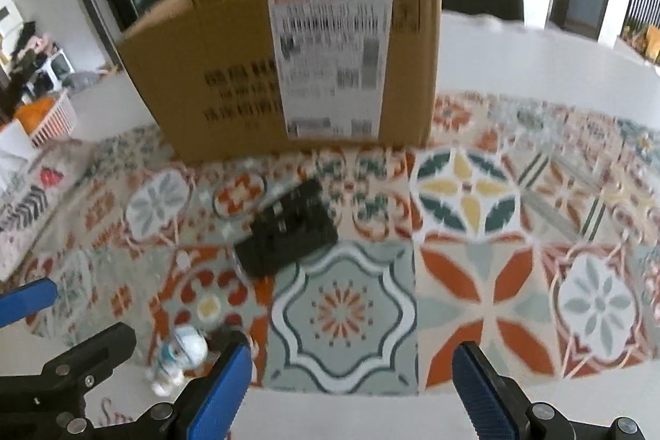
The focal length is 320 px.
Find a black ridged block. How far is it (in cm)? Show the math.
Location: (288, 229)
Opposite edges: (236, 255), (327, 208)
Size in pixels = sqrt((327 - 236)^2 + (255 - 208)^2) = 102 px
Actual size ≈ 6.7 cm
Depth = focal length * actual size / size in pixels = 320 * 6.7 / 102 = 21.0 cm
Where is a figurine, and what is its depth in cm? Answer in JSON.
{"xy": [180, 355], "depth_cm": 16.8}
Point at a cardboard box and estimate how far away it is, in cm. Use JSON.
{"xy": [294, 58], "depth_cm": 18.4}
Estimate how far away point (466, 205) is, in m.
0.23
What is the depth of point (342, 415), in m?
0.17
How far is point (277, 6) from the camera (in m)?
0.15
